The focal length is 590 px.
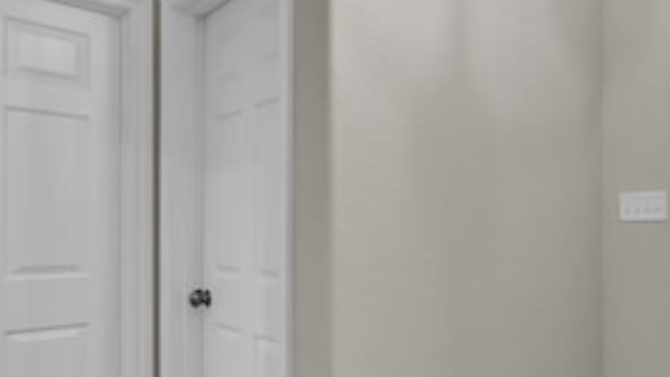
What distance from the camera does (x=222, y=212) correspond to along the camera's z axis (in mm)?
2416

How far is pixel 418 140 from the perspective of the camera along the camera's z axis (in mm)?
1795

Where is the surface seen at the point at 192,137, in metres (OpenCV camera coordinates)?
(-0.49, -0.18, 2.55)

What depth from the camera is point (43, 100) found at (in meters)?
2.49

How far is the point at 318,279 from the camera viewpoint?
1.62 metres

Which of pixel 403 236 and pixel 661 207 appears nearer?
pixel 403 236

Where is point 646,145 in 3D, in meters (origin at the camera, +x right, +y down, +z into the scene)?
(1.29, -0.19, 2.22)

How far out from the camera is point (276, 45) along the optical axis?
213cm

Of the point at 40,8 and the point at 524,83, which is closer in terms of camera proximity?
the point at 524,83

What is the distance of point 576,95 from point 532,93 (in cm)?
30

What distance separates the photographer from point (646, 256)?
85.9 inches

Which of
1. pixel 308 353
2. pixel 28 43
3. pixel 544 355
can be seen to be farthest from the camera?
pixel 28 43

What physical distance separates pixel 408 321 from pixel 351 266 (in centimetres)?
26

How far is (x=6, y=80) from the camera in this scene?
244cm

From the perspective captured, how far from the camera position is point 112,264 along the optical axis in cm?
254

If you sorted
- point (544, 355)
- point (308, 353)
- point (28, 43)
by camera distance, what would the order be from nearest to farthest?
point (308, 353)
point (544, 355)
point (28, 43)

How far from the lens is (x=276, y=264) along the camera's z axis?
2.02m

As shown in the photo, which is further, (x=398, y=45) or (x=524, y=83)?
(x=524, y=83)

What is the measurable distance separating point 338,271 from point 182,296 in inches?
42.5

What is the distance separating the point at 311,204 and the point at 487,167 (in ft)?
2.17

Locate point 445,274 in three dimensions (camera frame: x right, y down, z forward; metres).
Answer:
(0.36, 0.27, 1.82)

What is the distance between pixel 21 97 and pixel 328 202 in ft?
4.47

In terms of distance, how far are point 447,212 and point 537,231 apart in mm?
490
